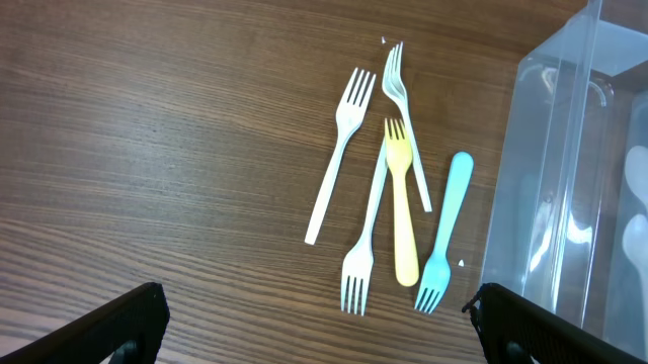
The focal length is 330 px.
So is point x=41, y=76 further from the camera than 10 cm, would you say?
yep
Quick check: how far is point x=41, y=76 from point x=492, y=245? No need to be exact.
about 45 cm
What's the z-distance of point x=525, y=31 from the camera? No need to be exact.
about 35 cm
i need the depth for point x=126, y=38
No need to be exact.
about 31 cm
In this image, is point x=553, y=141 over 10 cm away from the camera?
yep
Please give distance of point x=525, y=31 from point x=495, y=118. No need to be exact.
about 11 cm
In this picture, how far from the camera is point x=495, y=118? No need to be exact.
about 33 cm
